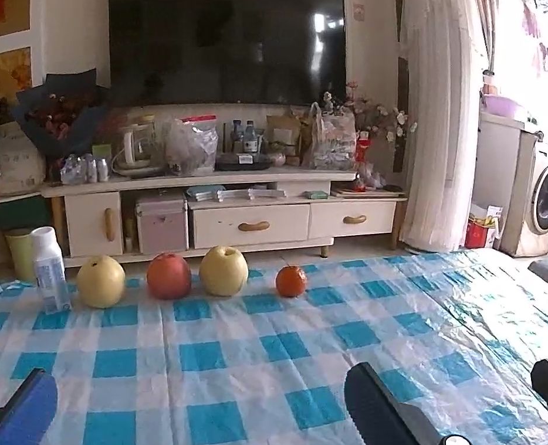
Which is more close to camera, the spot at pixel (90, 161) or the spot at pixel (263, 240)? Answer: the spot at pixel (90, 161)
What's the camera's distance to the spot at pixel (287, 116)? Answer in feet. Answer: 6.0 feet
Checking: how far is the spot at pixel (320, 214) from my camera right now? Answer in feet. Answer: 5.8 feet
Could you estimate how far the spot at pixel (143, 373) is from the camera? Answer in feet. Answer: 1.2 feet
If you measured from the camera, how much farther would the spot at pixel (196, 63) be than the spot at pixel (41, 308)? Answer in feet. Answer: 3.6 feet
